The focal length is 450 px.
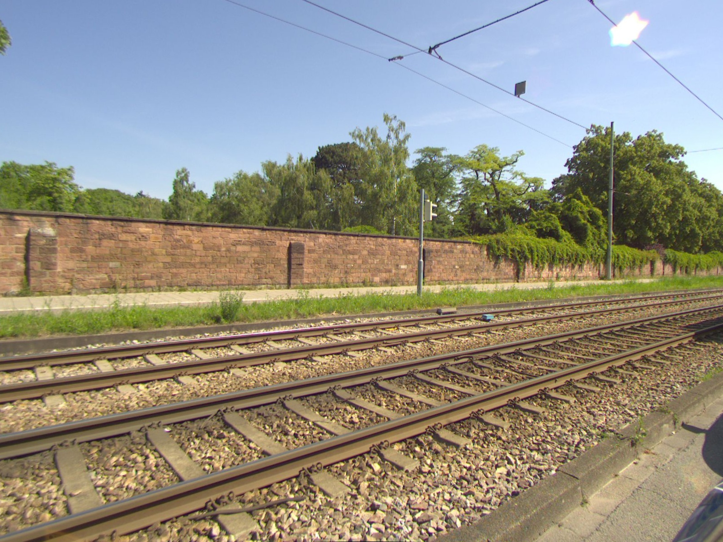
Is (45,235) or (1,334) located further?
(45,235)

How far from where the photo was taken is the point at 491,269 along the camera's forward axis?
77.5 feet

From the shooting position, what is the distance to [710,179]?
70593 millimetres

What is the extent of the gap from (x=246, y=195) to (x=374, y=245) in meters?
47.3

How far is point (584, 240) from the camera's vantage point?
1222 inches

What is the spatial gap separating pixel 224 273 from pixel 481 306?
8.06m

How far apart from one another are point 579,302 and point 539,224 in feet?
50.0

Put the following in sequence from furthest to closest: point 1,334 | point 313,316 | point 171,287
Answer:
point 171,287, point 313,316, point 1,334

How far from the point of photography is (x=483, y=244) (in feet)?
75.8

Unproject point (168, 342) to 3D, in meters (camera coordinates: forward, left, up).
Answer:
(6.93, 2.96, -1.05)

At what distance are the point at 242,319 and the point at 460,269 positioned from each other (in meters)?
15.0

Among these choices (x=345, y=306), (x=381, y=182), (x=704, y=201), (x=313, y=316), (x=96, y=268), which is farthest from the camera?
(x=704, y=201)

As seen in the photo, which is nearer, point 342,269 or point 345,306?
point 345,306

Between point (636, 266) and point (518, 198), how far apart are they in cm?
1207

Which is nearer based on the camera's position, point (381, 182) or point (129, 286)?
point (129, 286)

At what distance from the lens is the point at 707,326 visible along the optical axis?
1118 cm

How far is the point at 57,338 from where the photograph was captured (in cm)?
670

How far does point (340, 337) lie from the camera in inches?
333

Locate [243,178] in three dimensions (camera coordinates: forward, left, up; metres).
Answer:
(63.22, 16.60, 12.56)

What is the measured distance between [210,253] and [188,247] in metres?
0.67

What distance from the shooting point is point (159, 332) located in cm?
762

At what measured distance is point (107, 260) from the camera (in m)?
12.4

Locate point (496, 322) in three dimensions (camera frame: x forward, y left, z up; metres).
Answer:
(9.87, -2.99, -1.10)
